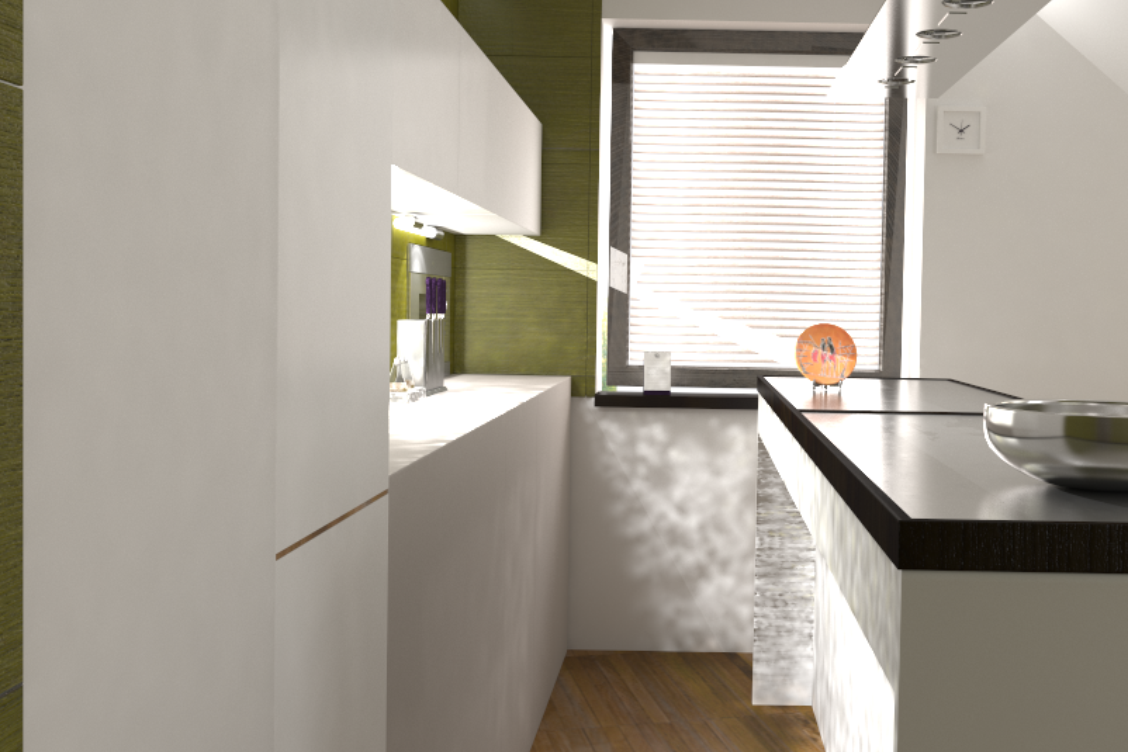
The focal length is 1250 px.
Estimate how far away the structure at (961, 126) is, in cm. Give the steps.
Endpoints: (961, 104), (961, 153)
Real span ≈ 18.5 cm
Span in the image = 153 − 104 = 49 px
Depth = focal length × real span ÷ span in the image = 1250 × 18.5 ÷ 49 = 471.9 cm
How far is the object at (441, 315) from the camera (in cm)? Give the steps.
Endpoints: (444, 278), (444, 362)
Real span ≈ 25.7 cm
Span in the image = 362 − 278 = 84 px
Depth = focal length × real span ÷ span in the image = 1250 × 25.7 ÷ 84 = 382.4 cm
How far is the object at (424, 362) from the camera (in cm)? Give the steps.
Endpoints: (420, 320), (425, 394)
Real span ≈ 22.7 cm
Span in the image = √((425 − 420)² + (394 − 320)²) = 74 px
Depth = focal length × real span ÷ span in the image = 1250 × 22.7 ÷ 74 = 383.4 cm
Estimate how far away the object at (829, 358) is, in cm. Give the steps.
Endpoints: (826, 323), (826, 386)
Real span ≈ 18.2 cm
Span in the image = 386 − 323 = 63 px
Depth = focal length × real span ÷ span in the image = 1250 × 18.2 ÷ 63 = 361.1 cm
